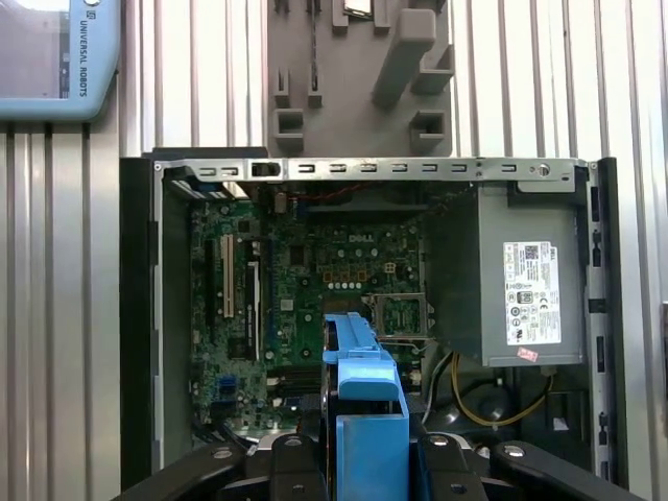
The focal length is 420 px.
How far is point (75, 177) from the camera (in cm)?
45.2
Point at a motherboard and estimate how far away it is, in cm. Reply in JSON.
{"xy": [272, 350], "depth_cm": 43.8}
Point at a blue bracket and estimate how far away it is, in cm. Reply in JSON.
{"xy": [372, 440], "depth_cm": 11.8}
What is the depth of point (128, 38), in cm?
46.2
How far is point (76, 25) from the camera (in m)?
0.423
